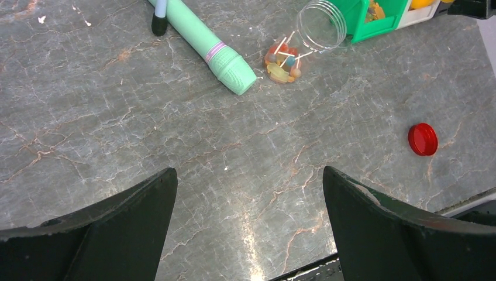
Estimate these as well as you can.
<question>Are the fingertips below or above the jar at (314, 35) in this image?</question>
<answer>below</answer>
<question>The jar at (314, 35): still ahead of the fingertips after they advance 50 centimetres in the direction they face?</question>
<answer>no</answer>
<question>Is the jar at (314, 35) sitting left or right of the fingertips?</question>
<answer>right</answer>
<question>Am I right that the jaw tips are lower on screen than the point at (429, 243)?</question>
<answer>no</answer>
